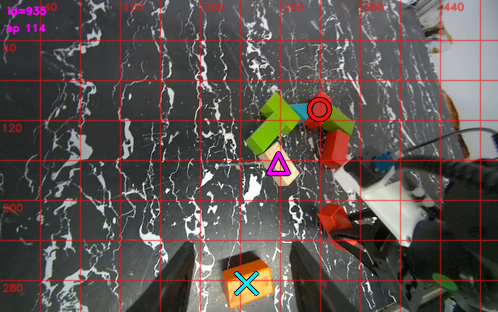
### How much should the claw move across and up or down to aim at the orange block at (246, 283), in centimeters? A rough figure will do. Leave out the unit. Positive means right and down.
[0, 14]

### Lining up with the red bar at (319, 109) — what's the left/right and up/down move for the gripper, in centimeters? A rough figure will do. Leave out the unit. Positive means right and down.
[13, -1]

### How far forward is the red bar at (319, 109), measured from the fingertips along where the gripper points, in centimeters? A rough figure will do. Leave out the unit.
24

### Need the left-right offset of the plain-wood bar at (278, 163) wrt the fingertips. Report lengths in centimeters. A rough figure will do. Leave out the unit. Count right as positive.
5

